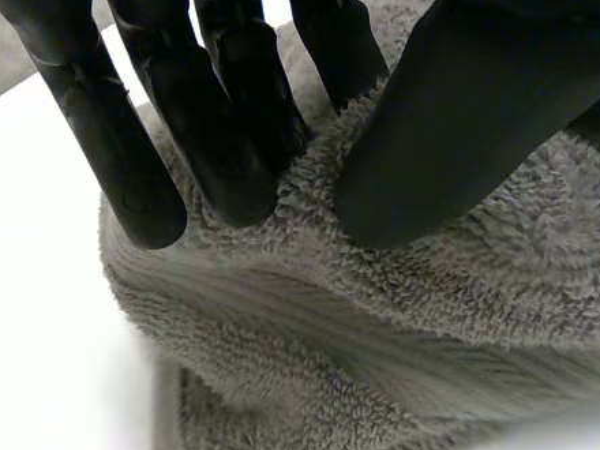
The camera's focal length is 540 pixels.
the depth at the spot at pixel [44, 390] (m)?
The spot at pixel [44, 390] sits about 0.266 m away.
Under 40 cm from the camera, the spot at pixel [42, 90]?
no
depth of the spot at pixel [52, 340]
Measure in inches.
About 11.4 in from the camera.
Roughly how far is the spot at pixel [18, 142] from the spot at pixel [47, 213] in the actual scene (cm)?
Straight line: 15.9 cm.
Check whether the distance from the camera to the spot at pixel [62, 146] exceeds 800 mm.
no
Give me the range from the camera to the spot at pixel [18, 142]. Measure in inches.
19.4 in.
